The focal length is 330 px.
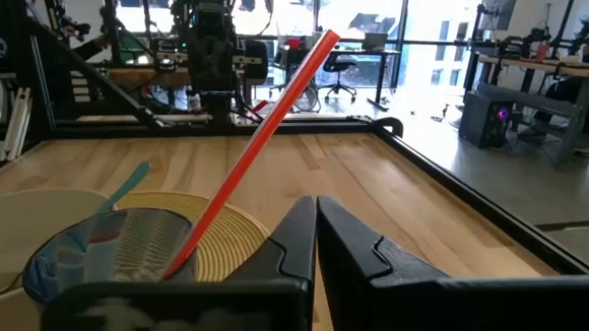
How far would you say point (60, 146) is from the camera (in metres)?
0.638

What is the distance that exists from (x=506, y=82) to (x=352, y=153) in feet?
12.762

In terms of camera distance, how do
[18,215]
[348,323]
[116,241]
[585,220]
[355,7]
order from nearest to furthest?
1. [348,323]
2. [116,241]
3. [18,215]
4. [585,220]
5. [355,7]

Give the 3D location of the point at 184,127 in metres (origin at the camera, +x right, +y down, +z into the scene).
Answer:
(-0.243, -0.084, 0.723)

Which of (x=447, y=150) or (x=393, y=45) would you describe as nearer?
(x=447, y=150)

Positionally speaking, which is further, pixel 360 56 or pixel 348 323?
pixel 360 56

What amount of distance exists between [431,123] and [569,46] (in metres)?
1.496

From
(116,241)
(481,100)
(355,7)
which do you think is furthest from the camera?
(355,7)

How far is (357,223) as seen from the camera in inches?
3.34

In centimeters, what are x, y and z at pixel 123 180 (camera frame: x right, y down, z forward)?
(-27.2, 2.3, 52.2)

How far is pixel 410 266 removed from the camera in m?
0.064

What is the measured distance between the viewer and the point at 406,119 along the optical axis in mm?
4213

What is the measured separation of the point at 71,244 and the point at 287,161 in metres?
0.435

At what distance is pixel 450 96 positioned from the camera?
4.524 metres

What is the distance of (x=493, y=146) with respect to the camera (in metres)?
3.305

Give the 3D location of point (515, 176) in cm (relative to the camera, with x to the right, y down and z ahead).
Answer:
(179.1, 8.5, 267.8)

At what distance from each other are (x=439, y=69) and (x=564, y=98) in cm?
201.0

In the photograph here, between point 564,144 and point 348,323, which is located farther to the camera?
point 564,144

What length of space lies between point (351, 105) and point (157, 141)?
4.000 meters

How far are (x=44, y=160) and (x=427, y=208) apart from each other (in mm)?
645

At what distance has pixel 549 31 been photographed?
11.375 ft

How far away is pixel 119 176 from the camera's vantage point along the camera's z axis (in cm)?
53.3

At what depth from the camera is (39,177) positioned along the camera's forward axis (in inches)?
20.33
